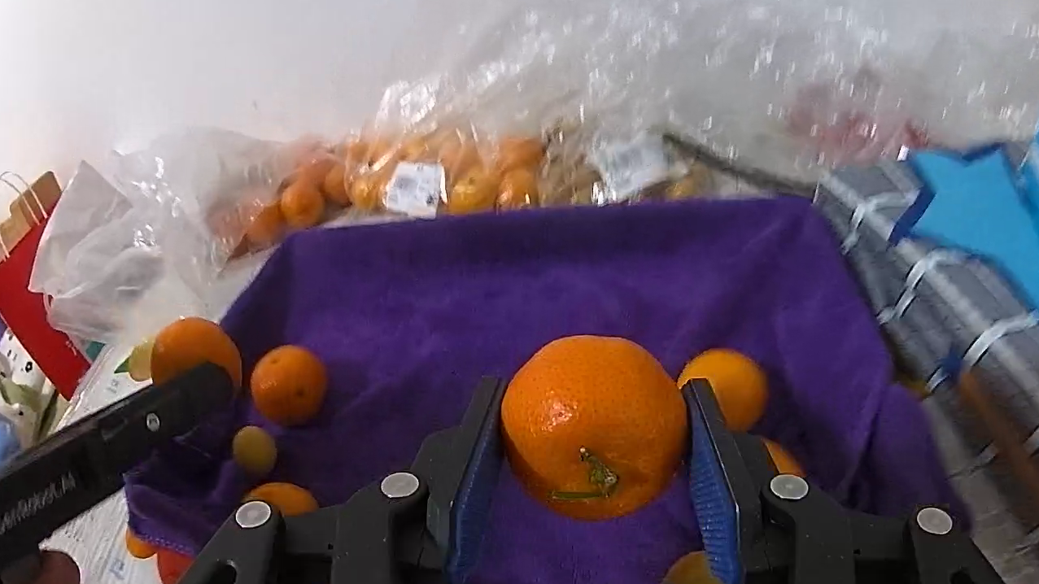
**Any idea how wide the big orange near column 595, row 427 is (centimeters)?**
3.9 cm

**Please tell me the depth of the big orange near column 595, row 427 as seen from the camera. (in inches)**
3.6 in

